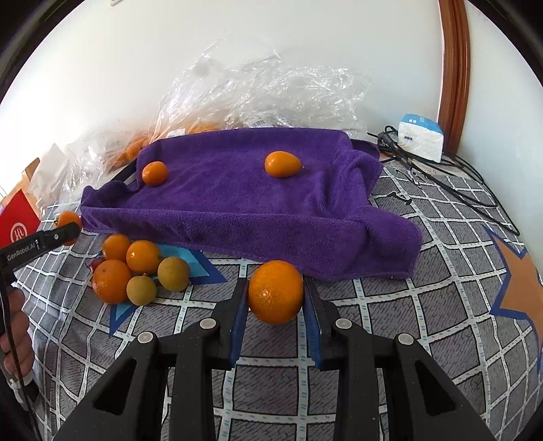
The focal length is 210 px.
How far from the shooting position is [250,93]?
0.348 metres

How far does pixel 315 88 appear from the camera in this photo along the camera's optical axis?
0.307 metres

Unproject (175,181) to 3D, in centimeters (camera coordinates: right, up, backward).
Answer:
(-13.8, 6.7, -25.8)

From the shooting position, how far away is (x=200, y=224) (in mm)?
154

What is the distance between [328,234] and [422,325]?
9.6cm

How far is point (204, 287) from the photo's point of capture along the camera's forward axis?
0.150 metres

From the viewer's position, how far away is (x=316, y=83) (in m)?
0.296

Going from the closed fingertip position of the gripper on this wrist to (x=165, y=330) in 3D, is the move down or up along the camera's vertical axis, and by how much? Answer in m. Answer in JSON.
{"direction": "down", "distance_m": 0.035}

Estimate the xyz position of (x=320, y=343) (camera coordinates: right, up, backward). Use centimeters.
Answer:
(1.7, -4.2, -6.9)

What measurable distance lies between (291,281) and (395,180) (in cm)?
20.4

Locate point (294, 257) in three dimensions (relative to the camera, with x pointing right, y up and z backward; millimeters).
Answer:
(13, -19, -148)

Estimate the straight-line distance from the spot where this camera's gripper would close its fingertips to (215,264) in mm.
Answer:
62

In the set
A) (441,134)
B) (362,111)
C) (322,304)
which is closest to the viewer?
(322,304)

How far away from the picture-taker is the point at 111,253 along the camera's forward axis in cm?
14.9

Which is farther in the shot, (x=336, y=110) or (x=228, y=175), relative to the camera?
(x=336, y=110)

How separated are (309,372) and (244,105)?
16.40 inches

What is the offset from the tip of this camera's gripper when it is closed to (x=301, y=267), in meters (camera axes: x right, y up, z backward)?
(0.017, 0.010, -0.019)

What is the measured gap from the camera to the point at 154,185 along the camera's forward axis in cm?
25.2

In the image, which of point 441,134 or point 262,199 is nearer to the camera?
point 262,199

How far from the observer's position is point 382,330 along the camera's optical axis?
113 millimetres

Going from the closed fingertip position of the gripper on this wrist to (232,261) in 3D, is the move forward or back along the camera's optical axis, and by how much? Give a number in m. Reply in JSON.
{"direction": "forward", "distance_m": 0.036}

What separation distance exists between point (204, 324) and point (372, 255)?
117 mm

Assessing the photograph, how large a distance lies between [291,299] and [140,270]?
12.8 cm

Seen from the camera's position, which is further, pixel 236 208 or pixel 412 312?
pixel 236 208

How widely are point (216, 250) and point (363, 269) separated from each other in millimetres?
117

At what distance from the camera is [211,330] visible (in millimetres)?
71

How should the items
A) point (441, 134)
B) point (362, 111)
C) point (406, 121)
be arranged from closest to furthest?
point (441, 134), point (406, 121), point (362, 111)
